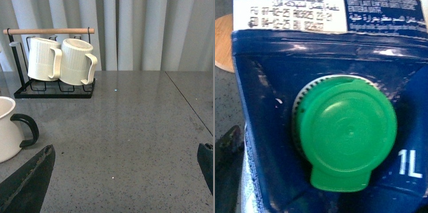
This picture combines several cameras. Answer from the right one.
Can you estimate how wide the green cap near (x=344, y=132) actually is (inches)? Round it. Approximately 1 in.
